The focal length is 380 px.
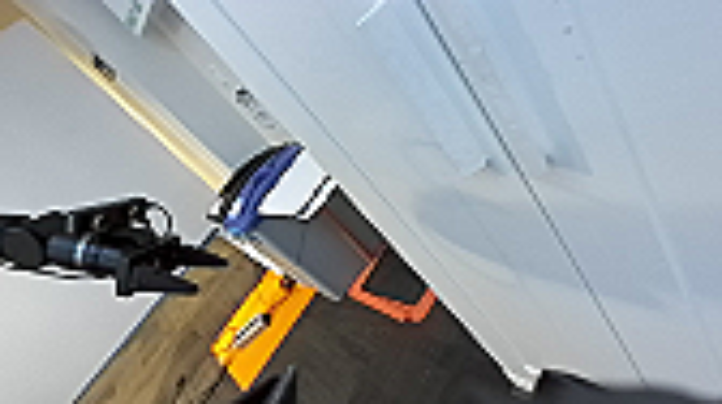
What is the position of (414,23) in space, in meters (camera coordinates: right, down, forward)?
(0.057, -0.162, 0.334)

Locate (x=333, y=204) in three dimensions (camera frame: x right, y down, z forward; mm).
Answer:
(-77, -6, 1649)

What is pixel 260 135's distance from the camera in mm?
2029

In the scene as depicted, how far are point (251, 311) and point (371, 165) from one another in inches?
70.78

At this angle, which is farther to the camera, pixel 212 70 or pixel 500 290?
pixel 212 70

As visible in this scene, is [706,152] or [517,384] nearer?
[706,152]

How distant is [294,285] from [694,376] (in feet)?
5.81

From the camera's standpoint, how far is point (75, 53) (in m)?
1.84

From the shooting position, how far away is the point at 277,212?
1348 mm

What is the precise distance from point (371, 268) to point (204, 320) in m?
1.36

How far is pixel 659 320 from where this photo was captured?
0.45 metres

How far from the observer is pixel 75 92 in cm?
188.4

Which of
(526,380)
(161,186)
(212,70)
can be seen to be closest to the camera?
(526,380)

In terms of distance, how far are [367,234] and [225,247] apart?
1.73 meters

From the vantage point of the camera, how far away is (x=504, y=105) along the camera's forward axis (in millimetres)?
340

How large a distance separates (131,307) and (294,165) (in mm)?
1244

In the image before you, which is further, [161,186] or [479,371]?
[161,186]

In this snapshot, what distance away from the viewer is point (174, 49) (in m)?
1.76

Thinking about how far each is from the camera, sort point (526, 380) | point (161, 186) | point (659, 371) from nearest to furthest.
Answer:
point (659, 371)
point (526, 380)
point (161, 186)

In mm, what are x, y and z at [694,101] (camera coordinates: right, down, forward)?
(220, -67, 239)

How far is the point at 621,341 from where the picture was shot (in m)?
0.55

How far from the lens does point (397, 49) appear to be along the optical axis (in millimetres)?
348

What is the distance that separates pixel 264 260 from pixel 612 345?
169.9 cm
